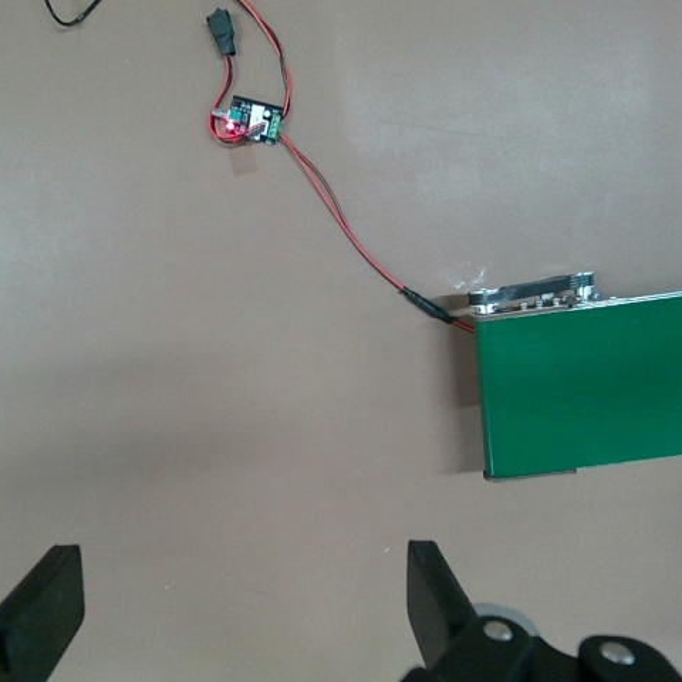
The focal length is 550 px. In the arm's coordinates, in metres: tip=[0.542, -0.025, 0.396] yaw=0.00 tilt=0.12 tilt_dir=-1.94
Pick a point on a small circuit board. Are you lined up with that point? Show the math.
Small circuit board: at (247, 114)
Going straight down, the gripper lands at: (289, 331)
Error right in the picture ≈ -0.036 m
Error up in the picture ≈ 0.208 m
Picture right, in the arm's axes = (cos(yaw), sin(yaw)) = (cos(0.00), sin(0.00)) = (1.000, 0.000)
Picture up, in the arm's axes = (-sin(yaw), cos(yaw)) = (0.000, 1.000)
Move = error right × picture right + error up × picture up = -0.036 × (1.000, 0.000) + 0.208 × (0.000, 1.000) = (-0.036, 0.208) m
New position = tip + move = (0.542, -0.025) + (-0.036, 0.208) = (0.506, 0.183) m
Length of the move = √((-0.036)² + 0.208²) = 0.211 m
Lined up (within 0.02 m)? 0.211 ≥ 0.02, so no
